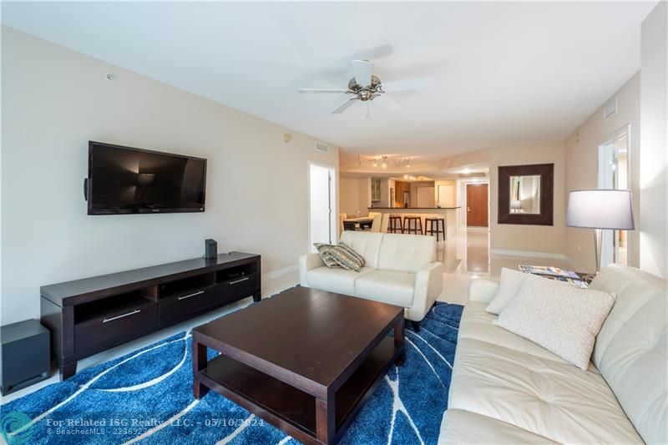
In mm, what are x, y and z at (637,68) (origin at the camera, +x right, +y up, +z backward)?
(3000, 1527, -2811)

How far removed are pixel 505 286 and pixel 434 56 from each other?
2.07 m

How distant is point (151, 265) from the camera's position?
299cm

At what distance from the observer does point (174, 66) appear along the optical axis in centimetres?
274

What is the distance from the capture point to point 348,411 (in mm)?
1434

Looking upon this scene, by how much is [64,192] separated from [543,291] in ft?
11.9

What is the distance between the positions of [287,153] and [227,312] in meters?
2.81

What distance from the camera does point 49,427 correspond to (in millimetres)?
1528

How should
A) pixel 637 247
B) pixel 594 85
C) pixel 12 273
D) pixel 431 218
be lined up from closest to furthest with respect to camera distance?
pixel 12 273, pixel 637 247, pixel 594 85, pixel 431 218

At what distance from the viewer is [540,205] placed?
6.27m

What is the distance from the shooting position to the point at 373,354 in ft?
6.47

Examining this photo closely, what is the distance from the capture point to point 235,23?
6.89 ft

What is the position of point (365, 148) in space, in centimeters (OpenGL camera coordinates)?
(73, 174, -666)

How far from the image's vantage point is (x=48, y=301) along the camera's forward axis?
214 cm

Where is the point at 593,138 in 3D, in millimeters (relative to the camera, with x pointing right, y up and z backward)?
(3868, 1258, -4242)

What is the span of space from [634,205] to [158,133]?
5.02 metres

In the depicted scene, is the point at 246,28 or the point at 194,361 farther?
the point at 246,28

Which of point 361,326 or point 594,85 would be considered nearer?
point 361,326

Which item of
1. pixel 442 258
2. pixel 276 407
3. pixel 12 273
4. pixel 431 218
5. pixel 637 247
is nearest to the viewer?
pixel 276 407

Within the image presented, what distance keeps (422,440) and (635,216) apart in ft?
10.6

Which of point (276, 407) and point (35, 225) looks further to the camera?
point (35, 225)

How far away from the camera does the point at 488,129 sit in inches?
200

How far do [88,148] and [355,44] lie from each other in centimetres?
250
